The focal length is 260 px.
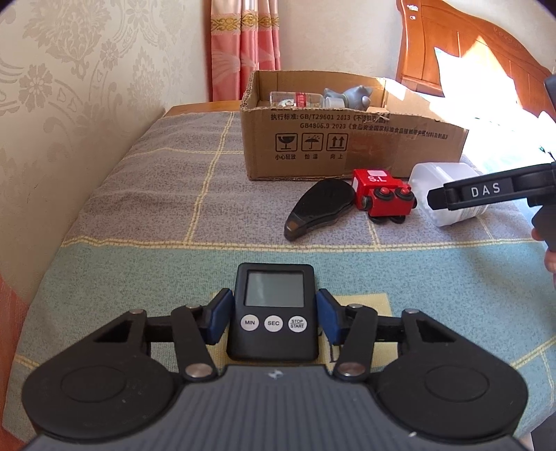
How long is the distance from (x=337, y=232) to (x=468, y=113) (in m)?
1.359

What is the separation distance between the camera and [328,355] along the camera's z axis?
0.136 meters

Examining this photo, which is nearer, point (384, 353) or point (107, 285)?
point (384, 353)

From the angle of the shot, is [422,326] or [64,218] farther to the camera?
[64,218]

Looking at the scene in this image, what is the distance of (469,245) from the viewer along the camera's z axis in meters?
0.200

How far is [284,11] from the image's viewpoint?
3.186ft

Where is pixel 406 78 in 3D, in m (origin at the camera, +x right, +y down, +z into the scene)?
(0.695, -0.816, 1.050)

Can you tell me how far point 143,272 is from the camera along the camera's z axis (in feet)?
0.590

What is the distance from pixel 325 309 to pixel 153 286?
124mm

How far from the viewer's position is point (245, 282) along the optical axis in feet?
0.515

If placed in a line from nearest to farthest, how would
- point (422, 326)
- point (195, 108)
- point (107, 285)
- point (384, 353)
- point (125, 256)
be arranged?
point (422, 326) < point (384, 353) < point (107, 285) < point (125, 256) < point (195, 108)

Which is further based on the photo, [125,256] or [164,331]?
[125,256]

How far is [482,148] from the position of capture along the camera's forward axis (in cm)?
65.7

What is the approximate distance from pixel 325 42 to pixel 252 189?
1339 mm

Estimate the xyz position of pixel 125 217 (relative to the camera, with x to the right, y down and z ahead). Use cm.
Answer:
(-14.2, -1.5, 21.8)

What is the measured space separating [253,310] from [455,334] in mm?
106

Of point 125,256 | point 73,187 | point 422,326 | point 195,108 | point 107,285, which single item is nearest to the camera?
point 422,326

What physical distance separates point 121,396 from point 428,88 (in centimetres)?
155.9

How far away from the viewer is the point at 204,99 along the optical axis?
765mm

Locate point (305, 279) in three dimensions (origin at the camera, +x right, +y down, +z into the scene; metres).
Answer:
(0.019, 0.028, 0.157)

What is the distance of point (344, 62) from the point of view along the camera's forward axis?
46.45 inches

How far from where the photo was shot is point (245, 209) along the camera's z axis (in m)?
0.227

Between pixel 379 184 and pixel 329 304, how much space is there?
0.141m
